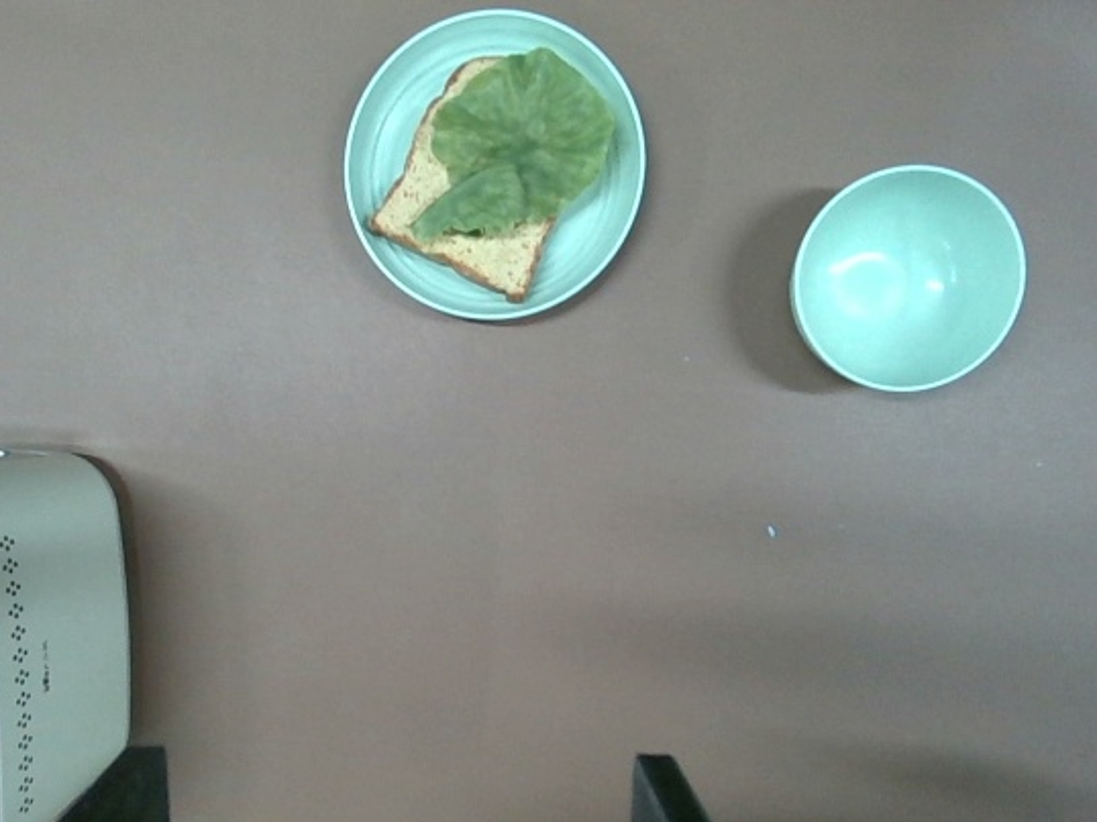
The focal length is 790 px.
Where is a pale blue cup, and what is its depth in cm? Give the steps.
Location: (908, 270)
Edges: (908, 166), (908, 390)
Apparent size = 390 - 166 = 224 px
Physical size ~ 13.9 cm
Distance = focal length * physical size / apparent size = 790 * 13.9 / 224 = 49.0 cm
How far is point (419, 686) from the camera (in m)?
0.591
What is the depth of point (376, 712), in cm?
59.6
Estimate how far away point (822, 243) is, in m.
0.514
